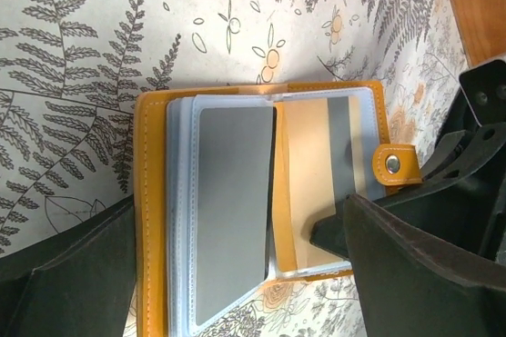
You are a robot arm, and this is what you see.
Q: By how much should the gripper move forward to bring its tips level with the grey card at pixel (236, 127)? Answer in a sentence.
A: Projected onto the approach axis, the distance from the fingertips to the grey card at pixel (236, 127) comes to 2.3 centimeters.
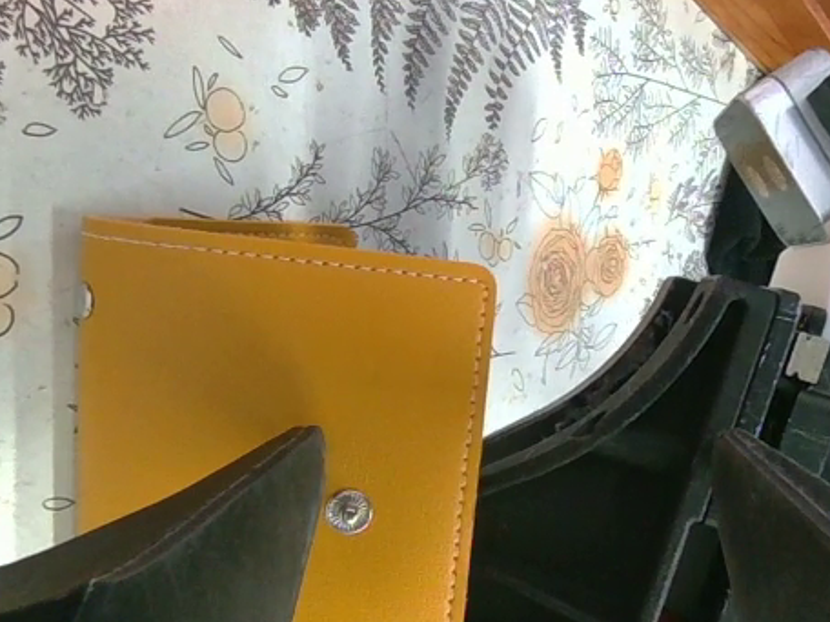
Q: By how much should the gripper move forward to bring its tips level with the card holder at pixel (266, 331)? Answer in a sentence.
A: Projected onto the approach axis, the distance from the fingertips to the card holder at pixel (266, 331) comes to 1.1 centimeters.
